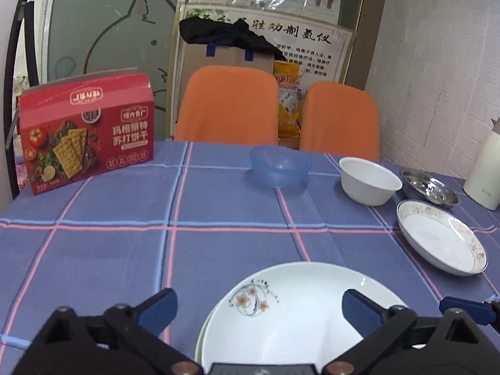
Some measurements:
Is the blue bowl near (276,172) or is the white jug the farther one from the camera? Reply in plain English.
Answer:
Given the blue bowl near (276,172) and the white jug, the farther one from the lens is the white jug.
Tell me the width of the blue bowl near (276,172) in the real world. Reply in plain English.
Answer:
A grasp on the blue bowl near (276,172) requires a jaw opening of about 9.0 cm.
